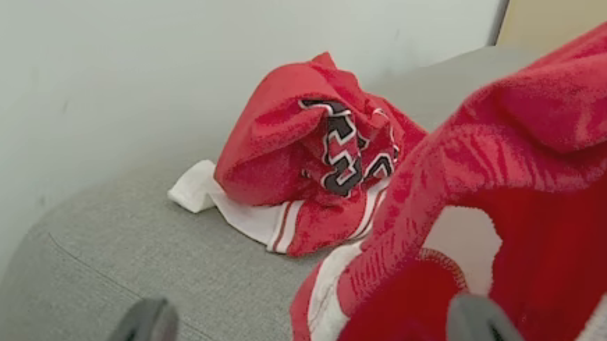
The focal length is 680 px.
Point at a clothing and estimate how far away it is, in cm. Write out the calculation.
Pixel: (291, 183)
Endpoints: (248, 236), (362, 90)
Size in pixels = √((362 − 248)² + (236 − 90)²) = 185 px
True size ≈ 14.1 cm
Distance = focal length × true size ÷ size in pixels = 680 × 14.1 ÷ 185 = 51.8 cm
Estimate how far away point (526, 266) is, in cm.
20.8
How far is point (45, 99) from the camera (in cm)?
65.3
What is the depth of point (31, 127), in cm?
65.2
